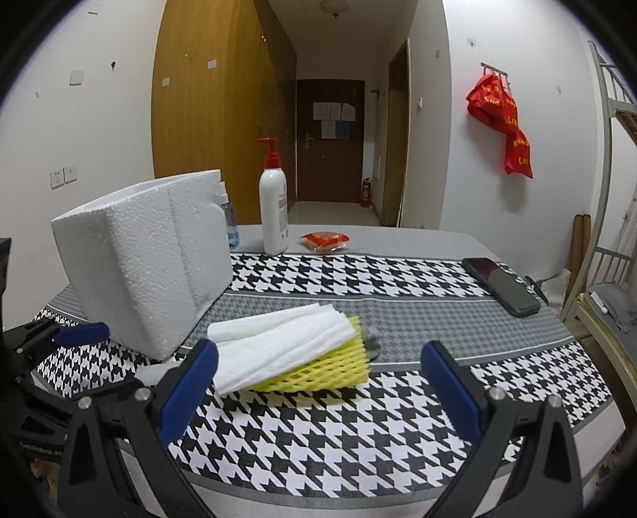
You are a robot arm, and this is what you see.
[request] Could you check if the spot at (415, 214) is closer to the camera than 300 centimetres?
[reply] Yes.
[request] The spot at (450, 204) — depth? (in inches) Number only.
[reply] 44.7
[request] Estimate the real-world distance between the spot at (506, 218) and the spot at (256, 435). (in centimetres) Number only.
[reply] 157.5
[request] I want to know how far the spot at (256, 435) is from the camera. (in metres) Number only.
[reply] 0.142
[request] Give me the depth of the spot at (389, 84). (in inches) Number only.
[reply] 76.5
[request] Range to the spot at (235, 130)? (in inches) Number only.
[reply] 49.8
